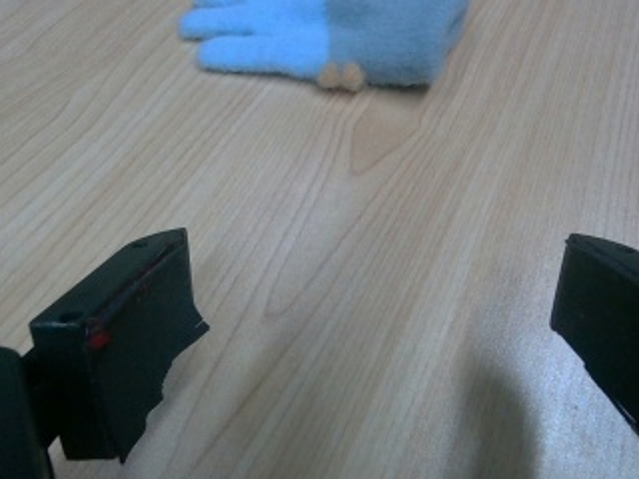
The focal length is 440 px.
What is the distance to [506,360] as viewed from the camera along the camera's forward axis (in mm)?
112

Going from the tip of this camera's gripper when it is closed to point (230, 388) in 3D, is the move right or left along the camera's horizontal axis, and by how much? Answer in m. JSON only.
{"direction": "left", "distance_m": 0.037}

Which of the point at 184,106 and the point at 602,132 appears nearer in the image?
the point at 602,132

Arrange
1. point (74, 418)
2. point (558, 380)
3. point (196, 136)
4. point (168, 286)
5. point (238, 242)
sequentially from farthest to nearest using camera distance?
point (196, 136) > point (238, 242) > point (558, 380) > point (168, 286) > point (74, 418)

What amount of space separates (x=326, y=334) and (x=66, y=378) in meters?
0.069

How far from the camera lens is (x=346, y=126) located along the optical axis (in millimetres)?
165

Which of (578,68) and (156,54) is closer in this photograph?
(578,68)

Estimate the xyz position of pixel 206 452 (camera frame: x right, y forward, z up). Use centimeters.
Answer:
(-2.7, 10.6, -5.2)

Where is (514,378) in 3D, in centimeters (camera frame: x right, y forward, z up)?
(5.0, 10.9, -3.6)

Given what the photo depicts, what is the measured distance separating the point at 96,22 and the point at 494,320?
0.233 metres

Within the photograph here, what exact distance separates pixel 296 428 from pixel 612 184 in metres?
0.126

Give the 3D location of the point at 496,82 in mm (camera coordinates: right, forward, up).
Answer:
(72, 172, 63)

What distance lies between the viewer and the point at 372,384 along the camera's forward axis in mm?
112

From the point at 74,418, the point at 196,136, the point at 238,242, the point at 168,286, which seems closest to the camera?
the point at 74,418

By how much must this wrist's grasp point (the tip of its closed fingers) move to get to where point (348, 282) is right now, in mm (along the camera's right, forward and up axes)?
(-5, 16, -5)

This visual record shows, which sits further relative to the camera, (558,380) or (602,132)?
(602,132)

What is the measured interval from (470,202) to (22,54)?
218 mm

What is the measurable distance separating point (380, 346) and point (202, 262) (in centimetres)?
6.1

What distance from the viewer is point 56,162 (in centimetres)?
16.7

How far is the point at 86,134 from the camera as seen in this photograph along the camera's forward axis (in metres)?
0.175

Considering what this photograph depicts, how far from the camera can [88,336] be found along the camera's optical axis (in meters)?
0.062

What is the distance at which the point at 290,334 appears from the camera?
0.121 metres

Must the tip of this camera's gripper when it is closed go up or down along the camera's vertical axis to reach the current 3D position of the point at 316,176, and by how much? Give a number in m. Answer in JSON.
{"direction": "up", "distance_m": 0.030}

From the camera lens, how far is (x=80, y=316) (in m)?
0.064

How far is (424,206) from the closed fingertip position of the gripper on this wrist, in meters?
0.040

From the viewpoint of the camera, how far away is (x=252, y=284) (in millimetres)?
131

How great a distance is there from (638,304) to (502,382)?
47mm
